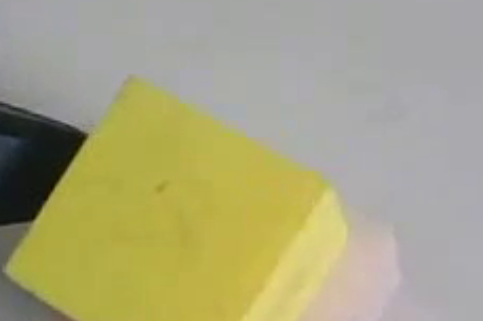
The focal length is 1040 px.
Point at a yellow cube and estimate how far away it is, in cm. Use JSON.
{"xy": [184, 241], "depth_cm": 24.7}
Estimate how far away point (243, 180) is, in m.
0.25
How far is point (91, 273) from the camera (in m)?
0.25
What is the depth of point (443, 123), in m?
0.38
